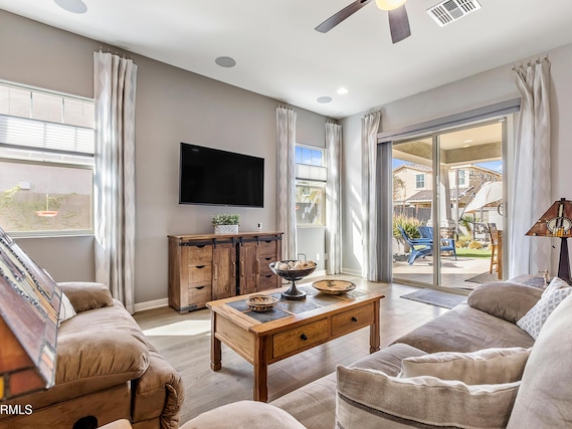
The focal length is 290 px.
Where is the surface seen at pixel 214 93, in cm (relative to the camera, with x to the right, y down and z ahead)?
(-98, -165, 395)

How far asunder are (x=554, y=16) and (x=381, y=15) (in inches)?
63.2

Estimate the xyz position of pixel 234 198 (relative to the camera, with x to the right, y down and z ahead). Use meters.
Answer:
(-0.71, -0.22, 3.99)

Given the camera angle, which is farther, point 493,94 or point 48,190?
point 493,94

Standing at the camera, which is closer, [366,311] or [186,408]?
[186,408]

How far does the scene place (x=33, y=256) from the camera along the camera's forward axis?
2.74 m

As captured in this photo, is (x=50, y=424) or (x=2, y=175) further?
(x=2, y=175)

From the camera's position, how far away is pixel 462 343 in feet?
4.89

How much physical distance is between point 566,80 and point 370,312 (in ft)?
11.1

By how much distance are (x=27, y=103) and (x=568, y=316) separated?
13.0 ft

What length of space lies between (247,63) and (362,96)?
196 centimetres

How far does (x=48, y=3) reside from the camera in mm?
2502

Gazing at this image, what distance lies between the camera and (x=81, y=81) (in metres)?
2.98

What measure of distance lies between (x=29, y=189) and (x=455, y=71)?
5046mm

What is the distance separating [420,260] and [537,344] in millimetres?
4331

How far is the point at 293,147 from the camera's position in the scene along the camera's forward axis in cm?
473

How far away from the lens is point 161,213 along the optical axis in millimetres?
3512

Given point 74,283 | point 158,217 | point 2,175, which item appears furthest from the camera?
point 158,217

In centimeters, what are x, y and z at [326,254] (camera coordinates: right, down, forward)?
(75, 76, 545)

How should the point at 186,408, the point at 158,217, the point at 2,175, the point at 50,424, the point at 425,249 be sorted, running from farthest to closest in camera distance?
the point at 425,249 → the point at 158,217 → the point at 2,175 → the point at 186,408 → the point at 50,424

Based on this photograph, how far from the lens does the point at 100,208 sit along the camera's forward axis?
118 inches

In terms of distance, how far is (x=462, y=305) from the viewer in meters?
2.04

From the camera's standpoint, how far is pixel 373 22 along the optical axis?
2763 mm
